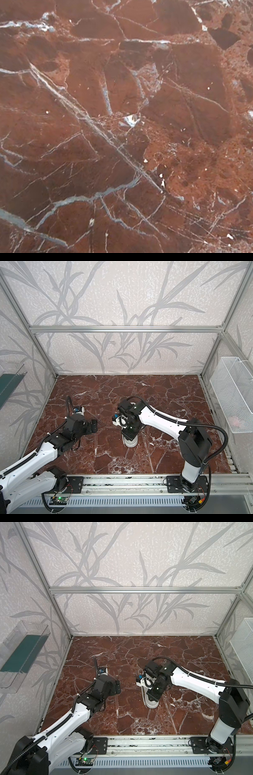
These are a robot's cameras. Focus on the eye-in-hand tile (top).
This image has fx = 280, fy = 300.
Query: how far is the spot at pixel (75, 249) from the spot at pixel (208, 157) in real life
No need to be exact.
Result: 12cm
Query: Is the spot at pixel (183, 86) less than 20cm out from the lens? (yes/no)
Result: no
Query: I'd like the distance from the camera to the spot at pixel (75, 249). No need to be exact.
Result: 19cm
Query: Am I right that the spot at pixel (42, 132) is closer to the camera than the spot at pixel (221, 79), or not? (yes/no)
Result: yes
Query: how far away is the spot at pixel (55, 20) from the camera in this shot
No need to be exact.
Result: 25cm
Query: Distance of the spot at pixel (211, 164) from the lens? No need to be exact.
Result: 23cm
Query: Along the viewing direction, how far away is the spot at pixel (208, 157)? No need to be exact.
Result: 23cm
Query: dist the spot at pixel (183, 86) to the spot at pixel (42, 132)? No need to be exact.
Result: 12cm
